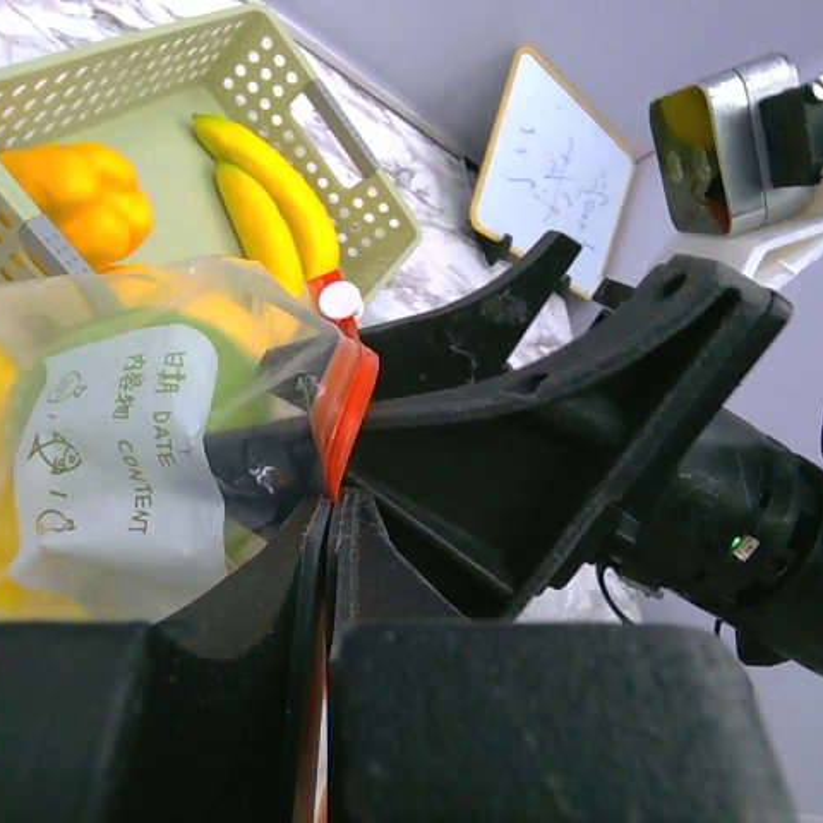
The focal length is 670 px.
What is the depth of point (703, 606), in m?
0.198
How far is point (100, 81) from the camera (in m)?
0.390
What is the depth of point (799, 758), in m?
0.696
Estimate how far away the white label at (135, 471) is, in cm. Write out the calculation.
True size ≈ 4.3 cm
Edge pixels: (14, 471), (210, 471)
Apparent size = 210 - 14 = 196 px
Depth = focal length * true size / apparent size = 670 * 4.3 / 196 = 14.7 cm
